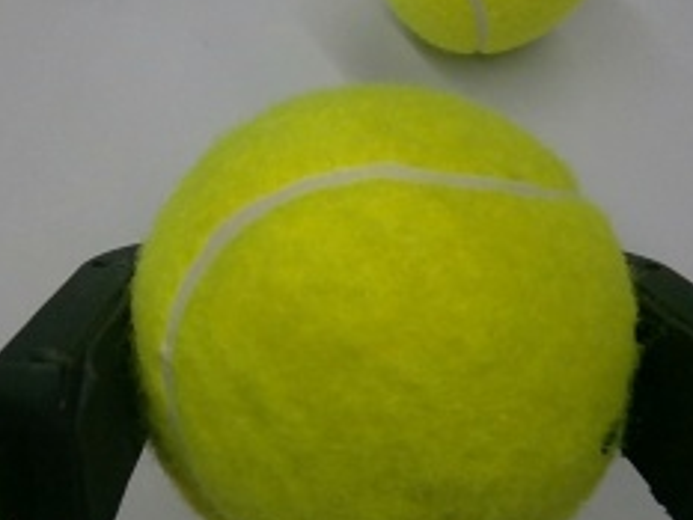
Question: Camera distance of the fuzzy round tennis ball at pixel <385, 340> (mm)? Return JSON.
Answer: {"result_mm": 68}

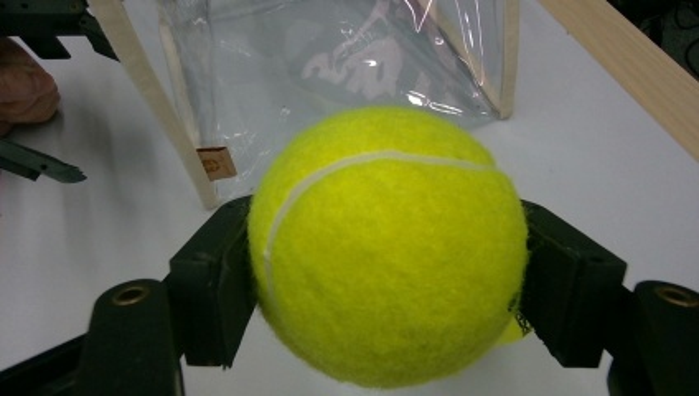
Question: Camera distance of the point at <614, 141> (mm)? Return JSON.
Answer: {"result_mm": 282}

